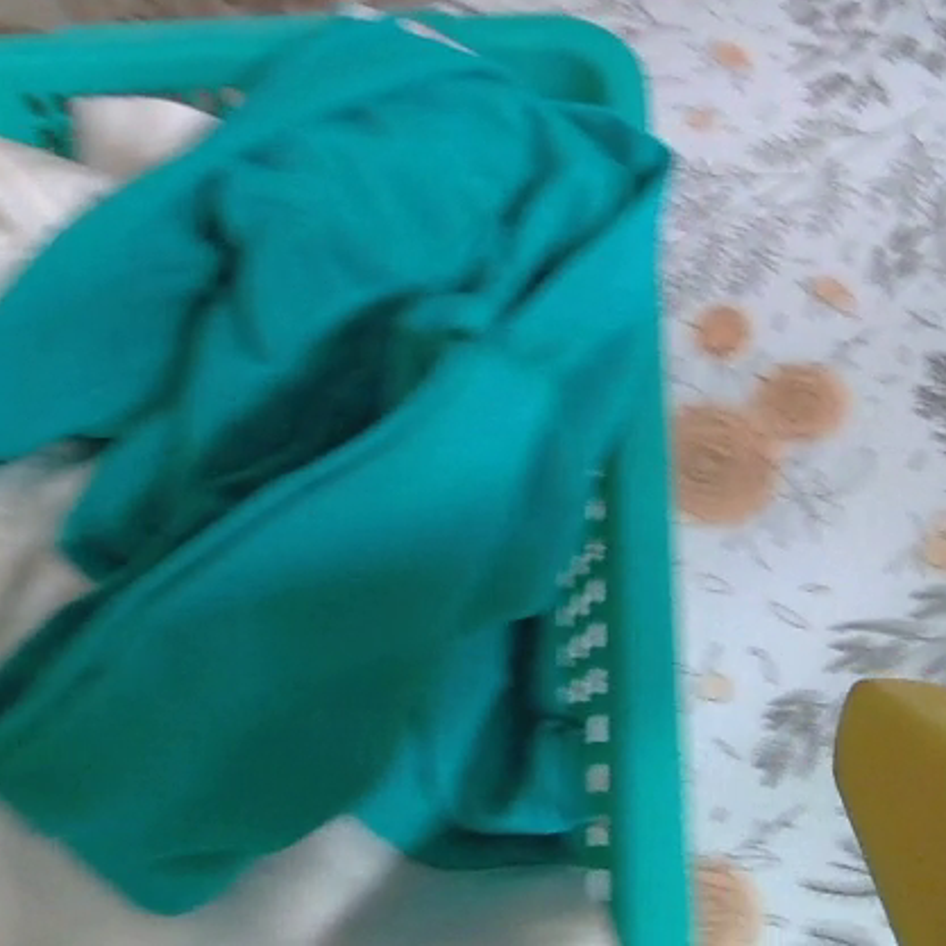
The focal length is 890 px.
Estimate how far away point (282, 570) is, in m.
0.145
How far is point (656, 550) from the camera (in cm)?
19.8
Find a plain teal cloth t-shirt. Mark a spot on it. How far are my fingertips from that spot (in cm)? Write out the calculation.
Where the fingertips would meet: pixel (405, 726), depth: about 9.4 cm
Plain teal cloth t-shirt: pixel (339, 345), depth: about 19.1 cm
Ahead = object depth - fingertip depth = 19.1 - 9.4 = 9.7 cm
Right of the fingertips: about -1.3 cm
Down from the fingertips: about -4.7 cm
Distance = sqrt(ahead^2 + right^2 + down^2) = sqrt(9.7^2 + (-1.3)^2 + (-4.7)^2) = 10.9 cm
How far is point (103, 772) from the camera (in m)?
0.144
